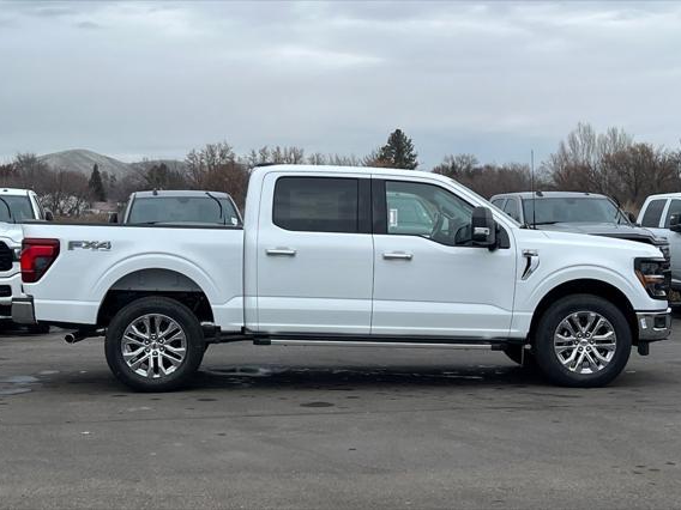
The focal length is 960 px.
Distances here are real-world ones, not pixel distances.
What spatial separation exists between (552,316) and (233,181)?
88.4 feet

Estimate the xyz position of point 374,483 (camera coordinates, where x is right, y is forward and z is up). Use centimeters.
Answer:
(22, 607, -144)

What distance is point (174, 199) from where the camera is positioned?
15439 mm

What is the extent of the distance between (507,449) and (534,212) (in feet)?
24.7

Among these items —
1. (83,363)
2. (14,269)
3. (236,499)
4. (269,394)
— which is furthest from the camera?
(14,269)

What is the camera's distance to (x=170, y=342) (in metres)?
8.96

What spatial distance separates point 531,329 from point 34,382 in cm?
497

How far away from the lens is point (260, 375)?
401 inches

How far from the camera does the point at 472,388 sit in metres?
9.39

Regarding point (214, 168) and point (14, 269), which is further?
point (214, 168)

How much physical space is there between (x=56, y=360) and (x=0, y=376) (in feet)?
3.98

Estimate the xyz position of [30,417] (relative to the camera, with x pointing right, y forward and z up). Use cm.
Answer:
(-256, 795, -134)

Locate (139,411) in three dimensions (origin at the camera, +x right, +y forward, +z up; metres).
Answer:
(-1.71, 8.18, -1.33)

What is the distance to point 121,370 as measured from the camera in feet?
29.1

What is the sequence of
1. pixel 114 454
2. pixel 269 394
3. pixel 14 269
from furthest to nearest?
pixel 14 269
pixel 269 394
pixel 114 454

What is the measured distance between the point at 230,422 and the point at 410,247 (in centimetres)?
244

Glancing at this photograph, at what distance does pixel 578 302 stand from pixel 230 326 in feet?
10.9

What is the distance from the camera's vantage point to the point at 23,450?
6.84 metres

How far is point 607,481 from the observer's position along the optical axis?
6.14 metres

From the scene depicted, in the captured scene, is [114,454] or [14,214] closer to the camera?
[114,454]

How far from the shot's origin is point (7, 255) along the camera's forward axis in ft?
44.2

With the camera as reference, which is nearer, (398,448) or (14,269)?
(398,448)

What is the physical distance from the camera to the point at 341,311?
899 centimetres
